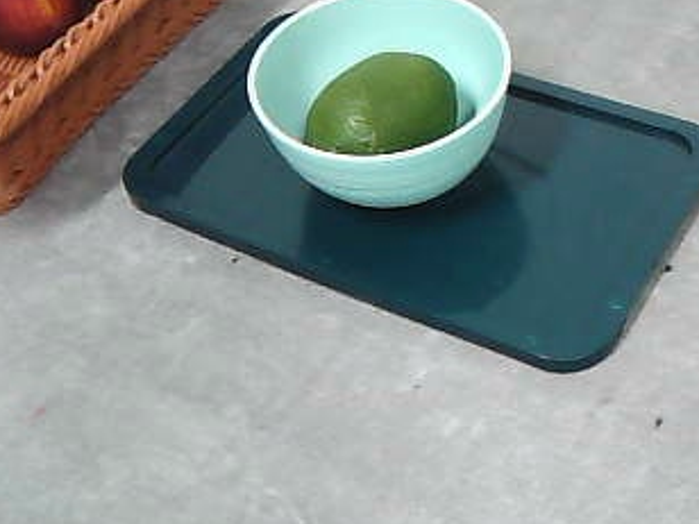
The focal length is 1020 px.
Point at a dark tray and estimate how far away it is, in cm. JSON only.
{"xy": [550, 230], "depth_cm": 48.2}
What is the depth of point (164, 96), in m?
0.557
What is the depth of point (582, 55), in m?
0.559
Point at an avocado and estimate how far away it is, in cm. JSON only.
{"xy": [384, 103], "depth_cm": 45.4}
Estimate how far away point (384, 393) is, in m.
0.438
